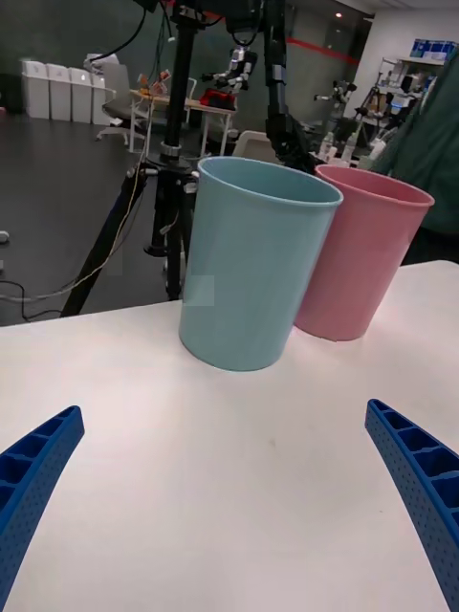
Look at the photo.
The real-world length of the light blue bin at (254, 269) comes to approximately 27 centimetres.
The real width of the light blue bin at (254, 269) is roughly 14 centimetres.
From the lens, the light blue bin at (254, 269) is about 39 centimetres away.
